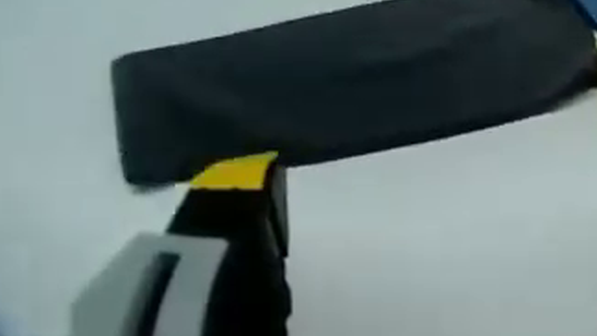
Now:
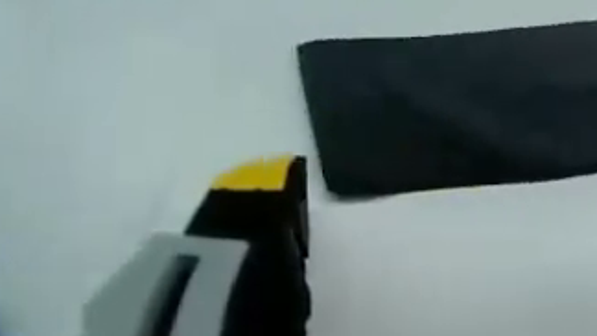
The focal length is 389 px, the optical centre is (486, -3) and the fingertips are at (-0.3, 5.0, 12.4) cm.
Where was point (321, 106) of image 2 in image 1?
[128, 112]
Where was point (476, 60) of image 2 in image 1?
[270, 51]
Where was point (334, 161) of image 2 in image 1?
[135, 158]
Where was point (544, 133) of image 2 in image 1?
[329, 115]
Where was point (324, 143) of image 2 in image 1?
[127, 146]
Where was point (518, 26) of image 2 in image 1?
[308, 15]
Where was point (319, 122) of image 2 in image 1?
[126, 128]
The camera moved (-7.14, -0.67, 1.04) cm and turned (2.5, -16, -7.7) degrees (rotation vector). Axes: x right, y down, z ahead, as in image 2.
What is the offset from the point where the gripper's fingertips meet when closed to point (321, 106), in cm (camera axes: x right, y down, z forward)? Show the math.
Same point in image 1: (128, 112)
Lens distortion: too large to triangulate
Depth ≈ 16.1 cm
Right of the camera ≈ -7.5 cm
Down from the camera ≈ 5.0 cm
Offset = (right, down, depth) − fingertips = (-7.5, 5.0, 16.1) − (-0.3, 5.0, 12.4) = (-7.2, 0.0, 3.7) cm
Between the fingers? no
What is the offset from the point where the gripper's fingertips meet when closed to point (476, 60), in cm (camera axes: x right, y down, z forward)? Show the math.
Same point in image 1: (270, 51)
Lens distortion: too large to triangulate
Depth ≈ 21.6 cm
Right of the camera = (x − centre x) × depth ÷ focal length = (476 − 486) × 21.6 ÷ 389 = -0.6 cm
Down from the camera = (y − centre y) × depth ÷ focal length = (60 − (-3)) × 21.6 ÷ 389 = 3.5 cm
Offset = (right, down, depth) − fingertips = (-0.6, 3.5, 21.6) − (-0.3, 5.0, 12.4) = (-0.3, -1.5, 9.2) cm
Between the fingers? no
